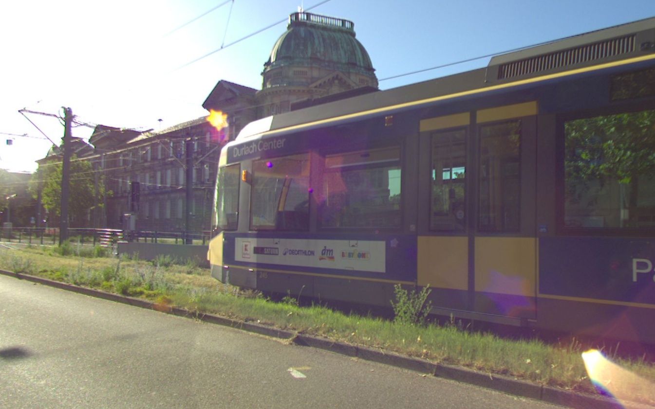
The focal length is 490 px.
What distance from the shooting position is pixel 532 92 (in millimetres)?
5247

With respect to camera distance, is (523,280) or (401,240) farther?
(401,240)

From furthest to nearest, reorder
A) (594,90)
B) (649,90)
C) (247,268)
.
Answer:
(247,268) > (594,90) > (649,90)

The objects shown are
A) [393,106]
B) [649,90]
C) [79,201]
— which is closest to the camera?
[649,90]

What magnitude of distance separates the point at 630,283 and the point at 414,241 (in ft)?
8.18

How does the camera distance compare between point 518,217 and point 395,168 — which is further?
point 395,168

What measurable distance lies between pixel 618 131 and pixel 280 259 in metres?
5.36

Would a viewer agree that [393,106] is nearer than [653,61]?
No

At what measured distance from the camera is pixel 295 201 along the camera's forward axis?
7.93 m

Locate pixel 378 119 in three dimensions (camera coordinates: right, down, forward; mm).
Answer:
(716, -1148, 6733)

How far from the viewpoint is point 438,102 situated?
612 centimetres

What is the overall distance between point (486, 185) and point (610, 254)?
152 cm

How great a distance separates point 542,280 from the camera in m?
5.03

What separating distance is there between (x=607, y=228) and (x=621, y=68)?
1530 millimetres

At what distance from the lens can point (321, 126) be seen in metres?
7.51

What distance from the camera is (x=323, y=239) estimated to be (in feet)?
24.2

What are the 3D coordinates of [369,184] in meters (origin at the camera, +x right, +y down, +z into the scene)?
(0.60, -0.27, 6.83)

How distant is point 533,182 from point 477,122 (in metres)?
0.94

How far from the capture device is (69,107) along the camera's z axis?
27.5 m

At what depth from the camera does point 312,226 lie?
7551 mm

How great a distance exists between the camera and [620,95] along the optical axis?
15.2ft

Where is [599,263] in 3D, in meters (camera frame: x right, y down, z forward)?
(2.70, 0.57, 4.67)

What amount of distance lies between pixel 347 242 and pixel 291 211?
1.28 meters
